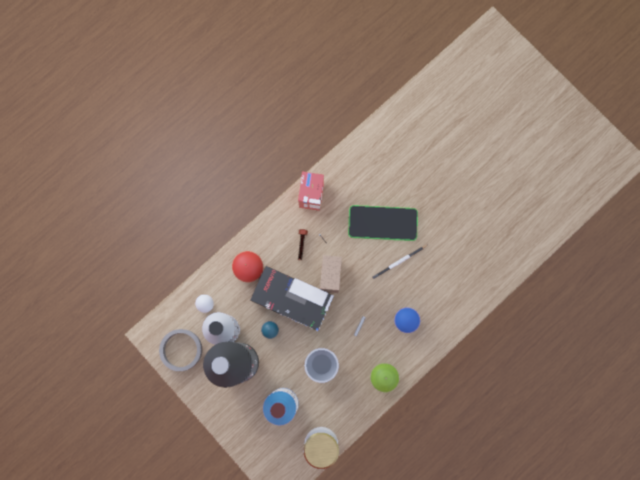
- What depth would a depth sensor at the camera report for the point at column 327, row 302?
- Measured from the camera, the point at column 327, row 302 is 1.59 meters away.
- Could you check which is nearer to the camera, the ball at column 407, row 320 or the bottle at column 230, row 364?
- Between the ball at column 407, row 320 and the bottle at column 230, row 364, the one more in the foreground is the bottle.
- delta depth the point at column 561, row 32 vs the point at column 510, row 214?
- Relative to the point at column 510, row 214, the point at column 561, row 32 is further back by 0.81 meters.
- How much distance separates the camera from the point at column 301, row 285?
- The range from the camera to the point at column 301, row 285 is 1.59 meters.
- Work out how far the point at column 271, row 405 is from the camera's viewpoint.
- In this image, the depth of the point at column 271, row 405 is roughly 1.46 meters.
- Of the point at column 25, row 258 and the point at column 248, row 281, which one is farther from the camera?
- Between the point at column 248, row 281 and the point at column 25, row 258, the greater distance from the camera belongs to the point at column 25, row 258.
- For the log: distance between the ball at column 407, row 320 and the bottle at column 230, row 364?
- The vector from the ball at column 407, row 320 to the bottle at column 230, row 364 has a length of 0.43 meters.
